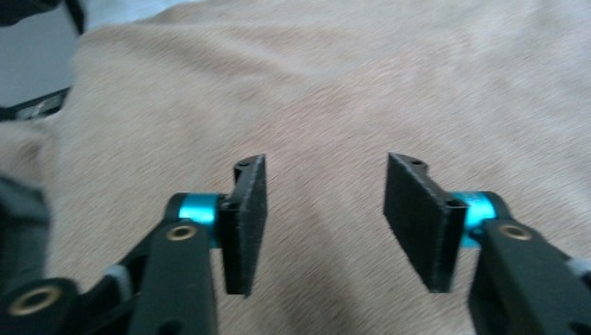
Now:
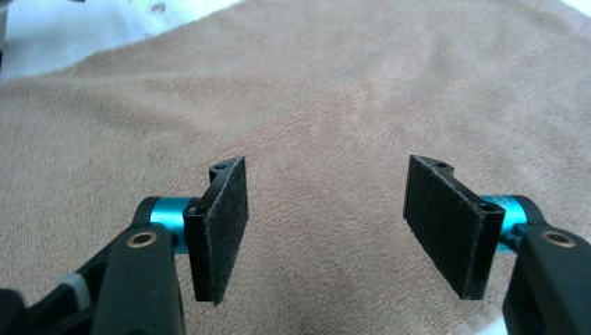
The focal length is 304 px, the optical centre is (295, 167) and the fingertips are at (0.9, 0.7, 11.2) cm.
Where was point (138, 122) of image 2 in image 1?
[224, 65]
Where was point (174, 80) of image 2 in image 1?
[259, 28]
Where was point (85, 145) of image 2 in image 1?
[173, 85]
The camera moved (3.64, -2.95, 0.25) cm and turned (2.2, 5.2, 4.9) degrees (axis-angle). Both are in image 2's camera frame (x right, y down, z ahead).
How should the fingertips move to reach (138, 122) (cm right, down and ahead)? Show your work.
In image 1: (224, 65)
Lens distortion: small
With the camera's turn undone = (224, 65) rotated by (-2.2, -5.2, -4.9) degrees = (187, 83)
Disparity in x = 187 - 138 = 49 px
Pixels from centre = 187 - 295 = -108 px
Depth = (focal length · move right - pixels from centre · move ahead) / disparity = (304 · 3.64 - (-108) · 0.25) / 49 = (1106.56 - (-27)) / 49 = 1133.56 / 49 = 23.1 cm
Right of the camera = (x - centre x) · depth / focal length = (138 - 295) · 23.1 / 304 = -11.9 cm
Down from the camera = (y - centre y) · depth / focal length = (122 - 167) · 23.1 / 304 = -3.4 cm
Offset = (right, down, depth) - fingertips = (-11.9, -3.4, 23.1) - (0.9, 0.7, 11.2) = (-12.8, -4.1, 11.9) cm
If I closed now, would that point be between the fingertips? no
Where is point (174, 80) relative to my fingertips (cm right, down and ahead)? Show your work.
In image 1: (259, 28)
Lens distortion: small
With the camera's turn undone = (259, 28) rotated by (-2.2, -5.2, -4.9) degrees = (220, 44)
Disparity in x = 220 - 174 = 46 px
Pixels from centre = 220 - 295 = -75 px
Depth = (focal length · move right - pixels from centre · move ahead) / disparity = (304 · 3.64 - (-75) · 0.25) / 46 = (1106.56 - (-18.75)) / 46 = 1125.31 / 46 = 24.5 cm
Right of the camera = (x - centre x) · depth / focal length = (174 - 295) · 24.5 / 304 = -9.8 cm
Down from the camera = (y - centre y) · depth / focal length = (80 - 167) · 24.5 / 304 = -7.0 cm
Offset = (right, down, depth) - fingertips = (-9.8, -7.0, 24.5) - (0.9, 0.7, 11.2) = (-10.7, -7.7, 13.3) cm
If I closed now, would that point be between the fingertips? no
